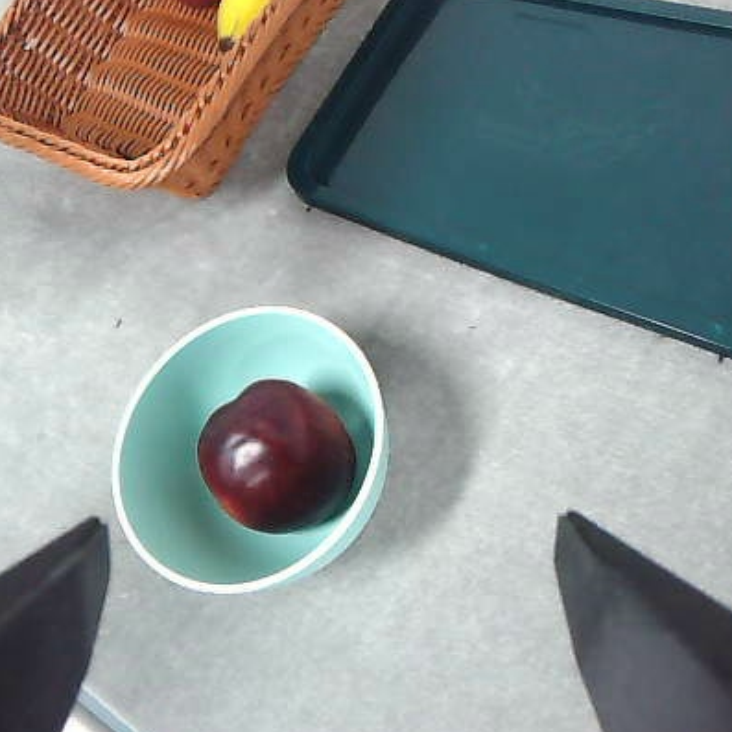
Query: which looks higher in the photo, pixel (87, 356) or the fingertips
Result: Pixel (87, 356)
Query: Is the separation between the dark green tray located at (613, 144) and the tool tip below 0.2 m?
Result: No
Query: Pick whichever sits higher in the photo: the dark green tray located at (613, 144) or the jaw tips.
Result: The dark green tray located at (613, 144)
